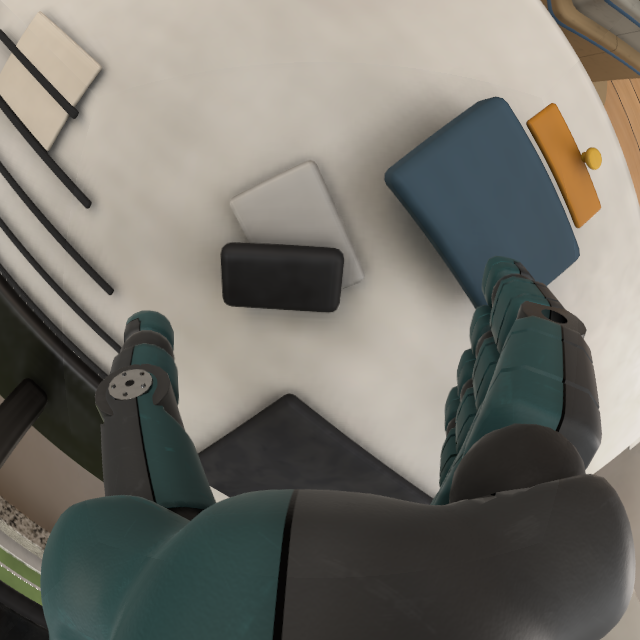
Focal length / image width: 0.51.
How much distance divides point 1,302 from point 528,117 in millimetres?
554

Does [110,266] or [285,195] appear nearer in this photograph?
[285,195]

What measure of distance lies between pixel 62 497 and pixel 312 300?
1055mm

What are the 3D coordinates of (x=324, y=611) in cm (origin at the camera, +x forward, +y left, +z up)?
(1.9, 0.0, -2.3)

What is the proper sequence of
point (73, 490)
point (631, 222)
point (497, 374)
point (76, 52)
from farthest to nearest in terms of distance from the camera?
point (73, 490), point (631, 222), point (76, 52), point (497, 374)

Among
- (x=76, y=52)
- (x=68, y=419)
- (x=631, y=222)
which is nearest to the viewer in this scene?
(x=76, y=52)

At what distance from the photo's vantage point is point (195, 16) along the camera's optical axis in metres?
0.16

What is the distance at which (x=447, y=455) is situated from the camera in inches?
5.87

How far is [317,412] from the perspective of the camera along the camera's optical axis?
1.083 ft

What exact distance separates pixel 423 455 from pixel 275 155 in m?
0.36

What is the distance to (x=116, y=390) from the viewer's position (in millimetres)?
102

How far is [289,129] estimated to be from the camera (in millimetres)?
207

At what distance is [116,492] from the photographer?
0.230 feet

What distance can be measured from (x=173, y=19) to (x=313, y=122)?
14.7cm

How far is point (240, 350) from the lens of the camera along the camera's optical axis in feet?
0.96

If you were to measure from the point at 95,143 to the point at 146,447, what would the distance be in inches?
10.16

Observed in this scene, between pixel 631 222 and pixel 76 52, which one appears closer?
pixel 76 52

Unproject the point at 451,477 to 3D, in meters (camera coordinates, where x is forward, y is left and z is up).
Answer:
(0.072, -0.033, -0.040)

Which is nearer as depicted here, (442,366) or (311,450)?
(442,366)

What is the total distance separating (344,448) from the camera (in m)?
0.33

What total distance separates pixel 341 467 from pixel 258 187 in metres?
0.30

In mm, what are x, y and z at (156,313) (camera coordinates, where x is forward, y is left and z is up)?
(166, 90, 4)

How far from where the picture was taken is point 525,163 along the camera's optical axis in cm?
16.6
